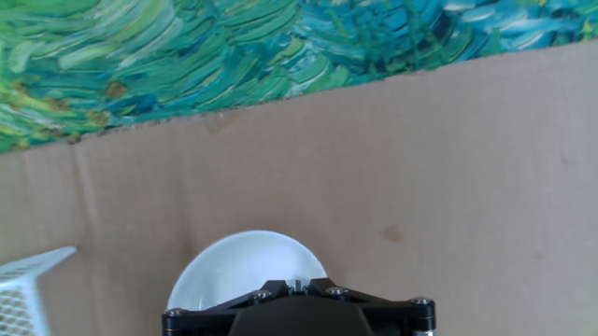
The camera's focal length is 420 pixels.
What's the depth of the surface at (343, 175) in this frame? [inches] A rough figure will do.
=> 11 in
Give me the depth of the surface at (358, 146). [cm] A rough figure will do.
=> 29 cm
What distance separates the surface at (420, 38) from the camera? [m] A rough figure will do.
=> 0.30 m
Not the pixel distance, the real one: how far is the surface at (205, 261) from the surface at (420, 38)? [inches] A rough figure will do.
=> 8 in
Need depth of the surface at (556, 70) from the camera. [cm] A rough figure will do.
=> 30 cm
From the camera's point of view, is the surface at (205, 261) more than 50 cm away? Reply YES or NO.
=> NO
